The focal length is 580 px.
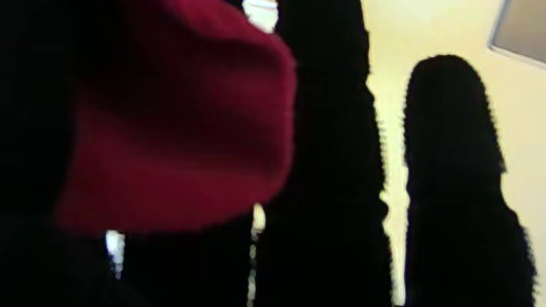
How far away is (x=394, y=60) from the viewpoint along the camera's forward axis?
577 mm

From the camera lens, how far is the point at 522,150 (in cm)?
57.9

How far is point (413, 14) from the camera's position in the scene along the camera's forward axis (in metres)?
0.560

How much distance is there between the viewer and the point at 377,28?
571 mm

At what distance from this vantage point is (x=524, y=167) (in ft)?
1.912
